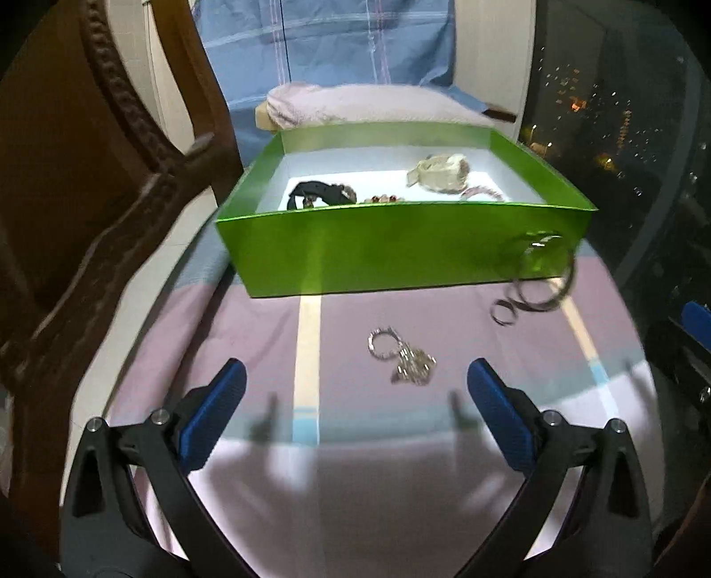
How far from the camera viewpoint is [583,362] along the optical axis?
142mm

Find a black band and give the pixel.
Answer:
(318, 194)

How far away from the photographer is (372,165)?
12.71 inches

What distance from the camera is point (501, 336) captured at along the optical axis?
165 mm

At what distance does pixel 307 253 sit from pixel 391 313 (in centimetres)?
6.9

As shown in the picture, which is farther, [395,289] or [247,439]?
[395,289]

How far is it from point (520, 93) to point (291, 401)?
1260 mm

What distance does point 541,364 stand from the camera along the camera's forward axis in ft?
0.48

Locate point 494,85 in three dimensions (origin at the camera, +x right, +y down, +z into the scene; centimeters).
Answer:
(54.3, -76.8, 75.8)

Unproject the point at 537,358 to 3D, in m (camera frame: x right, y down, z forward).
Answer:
(0.124, 0.052, 0.151)

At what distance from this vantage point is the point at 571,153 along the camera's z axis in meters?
0.65

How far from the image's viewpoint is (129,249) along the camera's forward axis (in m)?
0.13

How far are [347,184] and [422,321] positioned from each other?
199 millimetres

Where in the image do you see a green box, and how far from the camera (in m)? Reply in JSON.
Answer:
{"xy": [378, 249], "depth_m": 0.168}

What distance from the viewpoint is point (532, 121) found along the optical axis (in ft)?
2.71

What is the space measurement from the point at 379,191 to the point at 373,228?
0.16 meters

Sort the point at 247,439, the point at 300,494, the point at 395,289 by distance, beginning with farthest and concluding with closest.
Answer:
the point at 395,289, the point at 247,439, the point at 300,494

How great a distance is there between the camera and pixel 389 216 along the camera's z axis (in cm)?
15.0

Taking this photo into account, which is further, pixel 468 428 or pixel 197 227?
pixel 197 227
